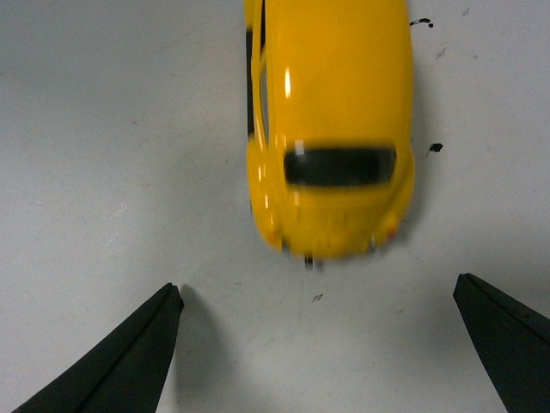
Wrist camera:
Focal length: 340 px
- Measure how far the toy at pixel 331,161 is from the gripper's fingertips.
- roughly 4.1 centimeters
